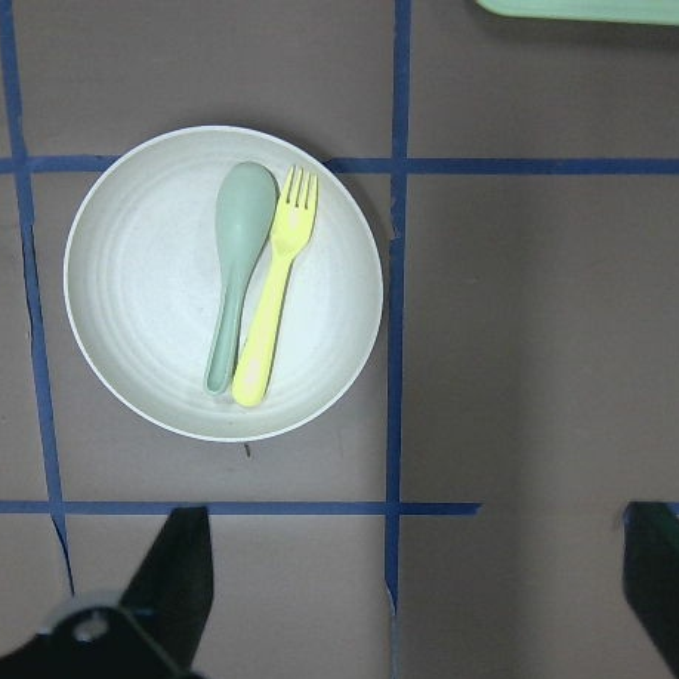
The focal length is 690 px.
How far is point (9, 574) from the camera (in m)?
0.499
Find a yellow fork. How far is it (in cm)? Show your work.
Pixel: (269, 289)
Edge pixels: (248, 407), (306, 171)
Apparent span = √((306 - 248)² + (407 - 171)²) = 243 px
Actual span ≈ 15.7 cm
Depth = focal length × actual span / apparent span = 690 × 15.7 / 243 = 44.6 cm
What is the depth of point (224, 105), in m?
0.423
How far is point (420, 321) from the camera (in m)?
0.455
